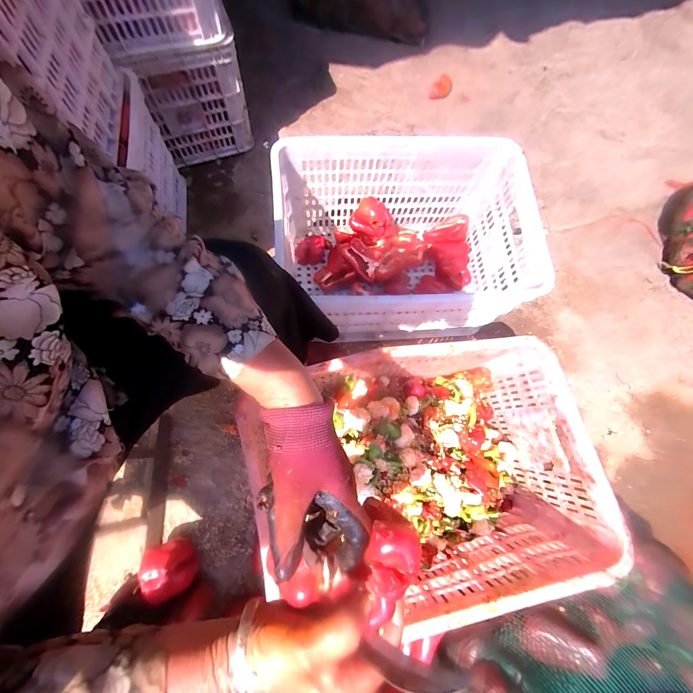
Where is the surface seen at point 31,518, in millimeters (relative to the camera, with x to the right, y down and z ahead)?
(-235, 129, 237)

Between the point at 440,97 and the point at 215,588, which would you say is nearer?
the point at 215,588

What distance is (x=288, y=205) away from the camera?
32.72 inches

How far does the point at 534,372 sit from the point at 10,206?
654 millimetres

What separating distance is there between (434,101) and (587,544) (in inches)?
59.55

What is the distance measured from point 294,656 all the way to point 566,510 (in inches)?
21.47

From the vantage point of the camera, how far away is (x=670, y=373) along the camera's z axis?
0.868 metres

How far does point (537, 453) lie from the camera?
60.0 centimetres

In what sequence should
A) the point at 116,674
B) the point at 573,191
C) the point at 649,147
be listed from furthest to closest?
the point at 649,147 → the point at 573,191 → the point at 116,674

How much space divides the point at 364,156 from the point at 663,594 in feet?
3.355

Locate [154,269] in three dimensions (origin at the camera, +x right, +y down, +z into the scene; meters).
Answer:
(-0.161, -0.065, 0.267)

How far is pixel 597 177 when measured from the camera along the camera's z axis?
3.502 ft

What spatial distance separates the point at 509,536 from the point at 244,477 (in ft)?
1.820

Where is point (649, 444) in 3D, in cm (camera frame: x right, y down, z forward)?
(75.5, 24.4, 79.2)

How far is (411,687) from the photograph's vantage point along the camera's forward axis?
0.227m

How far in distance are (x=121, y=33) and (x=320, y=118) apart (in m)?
0.694

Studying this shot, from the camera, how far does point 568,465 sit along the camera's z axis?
1.753 feet

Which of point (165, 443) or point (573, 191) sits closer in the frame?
point (165, 443)

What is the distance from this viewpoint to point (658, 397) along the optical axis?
84.6cm

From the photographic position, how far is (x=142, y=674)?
0.228 m

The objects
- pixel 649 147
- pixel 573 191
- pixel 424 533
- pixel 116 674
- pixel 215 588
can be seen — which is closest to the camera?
pixel 116 674

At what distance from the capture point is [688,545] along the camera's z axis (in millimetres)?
751
